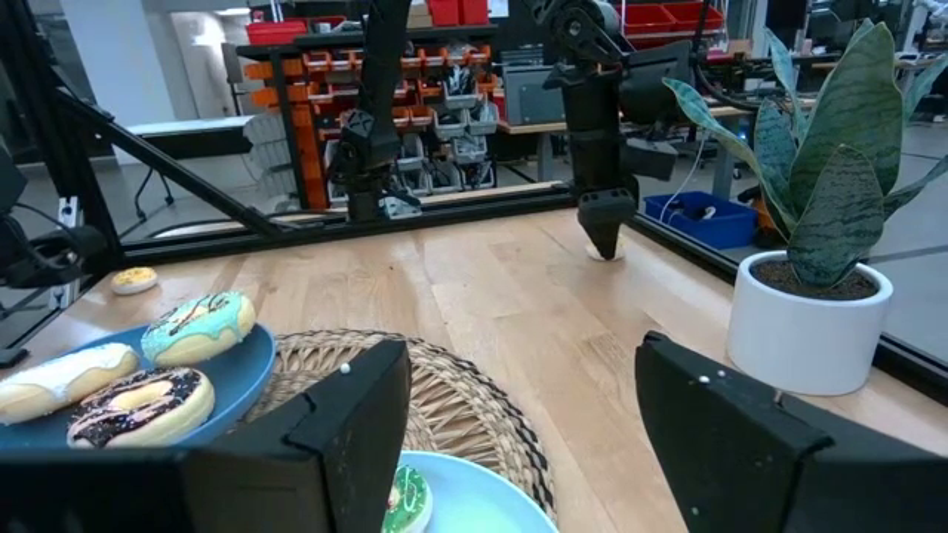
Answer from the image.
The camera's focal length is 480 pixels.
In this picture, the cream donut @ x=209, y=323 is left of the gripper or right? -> left
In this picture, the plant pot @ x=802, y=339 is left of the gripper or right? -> right
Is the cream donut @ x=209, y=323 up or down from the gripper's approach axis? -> down
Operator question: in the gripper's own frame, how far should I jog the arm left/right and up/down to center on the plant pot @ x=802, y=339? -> right 21cm, then down 10cm
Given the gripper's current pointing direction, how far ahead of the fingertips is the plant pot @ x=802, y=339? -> 19cm
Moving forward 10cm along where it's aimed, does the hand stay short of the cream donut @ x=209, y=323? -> yep
